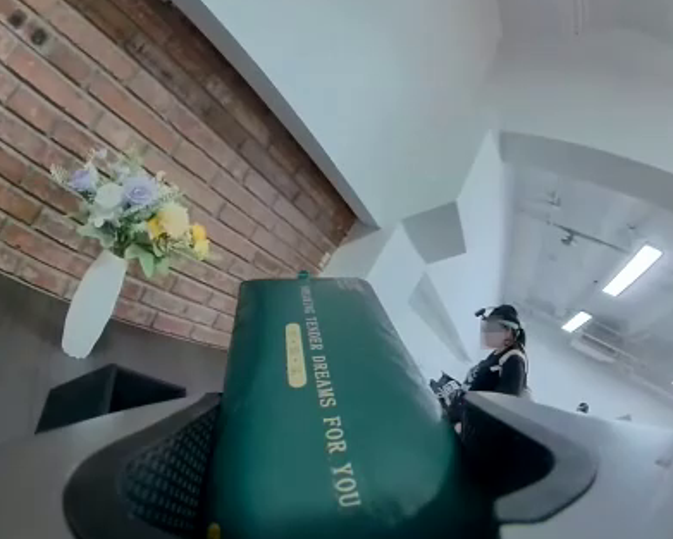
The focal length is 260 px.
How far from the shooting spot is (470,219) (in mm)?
1012

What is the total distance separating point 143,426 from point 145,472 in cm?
1.6

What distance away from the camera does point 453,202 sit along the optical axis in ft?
2.752

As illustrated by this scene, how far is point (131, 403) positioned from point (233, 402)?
386 mm

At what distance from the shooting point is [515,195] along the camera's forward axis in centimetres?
240.5

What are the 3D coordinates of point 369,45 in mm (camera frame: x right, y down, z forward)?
(89, -631, 598)

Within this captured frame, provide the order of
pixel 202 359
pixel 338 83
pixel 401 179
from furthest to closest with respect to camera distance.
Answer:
1. pixel 401 179
2. pixel 202 359
3. pixel 338 83

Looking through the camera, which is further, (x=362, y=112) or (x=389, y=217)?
(x=389, y=217)

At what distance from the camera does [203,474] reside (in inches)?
2.83

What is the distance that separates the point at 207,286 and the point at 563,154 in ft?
4.757

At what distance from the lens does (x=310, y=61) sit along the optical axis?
51.6 centimetres

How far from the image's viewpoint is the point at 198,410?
7.8cm

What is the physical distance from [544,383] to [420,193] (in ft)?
18.484

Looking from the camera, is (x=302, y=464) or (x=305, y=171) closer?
(x=302, y=464)

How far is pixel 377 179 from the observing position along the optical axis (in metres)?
0.831

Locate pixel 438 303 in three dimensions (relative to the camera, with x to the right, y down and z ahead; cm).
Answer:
(74.4, 25.1, 181.1)

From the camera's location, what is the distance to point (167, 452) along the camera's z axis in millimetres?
57

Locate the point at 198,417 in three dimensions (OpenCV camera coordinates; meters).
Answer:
(-0.046, 0.049, 0.074)

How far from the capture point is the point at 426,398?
8.9 centimetres

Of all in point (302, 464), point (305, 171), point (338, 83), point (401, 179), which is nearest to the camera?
point (302, 464)

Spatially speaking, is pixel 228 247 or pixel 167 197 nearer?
pixel 167 197

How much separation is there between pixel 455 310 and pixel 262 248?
1.829 meters

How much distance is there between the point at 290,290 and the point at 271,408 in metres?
0.055
